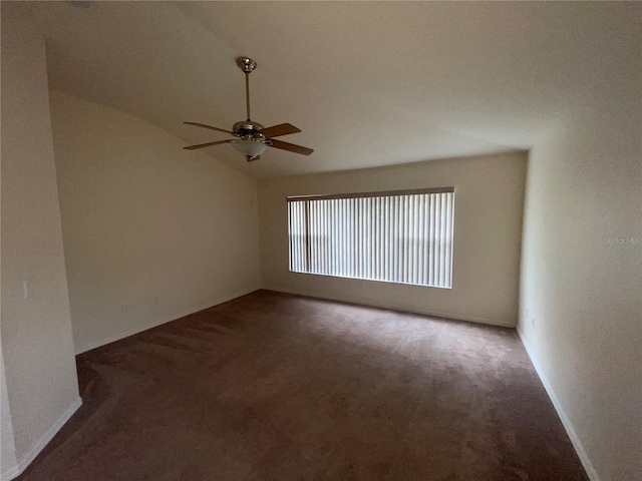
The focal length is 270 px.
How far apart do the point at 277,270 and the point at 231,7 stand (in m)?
4.65

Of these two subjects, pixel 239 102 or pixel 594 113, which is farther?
pixel 239 102

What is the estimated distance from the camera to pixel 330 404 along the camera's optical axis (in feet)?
7.35

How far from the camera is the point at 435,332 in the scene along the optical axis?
143 inches

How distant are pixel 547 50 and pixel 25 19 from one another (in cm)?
323

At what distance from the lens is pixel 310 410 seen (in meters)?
2.17

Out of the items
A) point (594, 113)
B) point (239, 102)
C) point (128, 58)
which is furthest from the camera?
point (239, 102)

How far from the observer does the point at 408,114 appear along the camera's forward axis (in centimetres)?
275

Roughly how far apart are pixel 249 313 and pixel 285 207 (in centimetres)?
221

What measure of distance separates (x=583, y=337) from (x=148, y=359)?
3888mm

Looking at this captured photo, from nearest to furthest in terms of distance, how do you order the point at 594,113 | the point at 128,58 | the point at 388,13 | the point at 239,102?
the point at 388,13 → the point at 594,113 → the point at 128,58 → the point at 239,102

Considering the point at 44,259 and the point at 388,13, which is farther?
the point at 44,259

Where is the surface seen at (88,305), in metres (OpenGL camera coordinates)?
(-2.81, -0.78, -3.28)

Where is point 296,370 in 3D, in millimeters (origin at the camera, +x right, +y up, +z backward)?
(-250, -1324, -2762)

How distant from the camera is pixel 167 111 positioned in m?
3.41

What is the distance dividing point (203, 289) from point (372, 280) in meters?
2.96

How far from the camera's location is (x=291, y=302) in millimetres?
5055

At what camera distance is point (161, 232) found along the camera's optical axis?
4.04 m

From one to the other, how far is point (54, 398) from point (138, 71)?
2.88 metres

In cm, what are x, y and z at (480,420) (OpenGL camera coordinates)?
(120, -135, -204)

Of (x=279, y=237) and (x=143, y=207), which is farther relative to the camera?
(x=279, y=237)

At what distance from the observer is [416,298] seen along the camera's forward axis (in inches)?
171

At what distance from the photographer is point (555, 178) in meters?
2.39
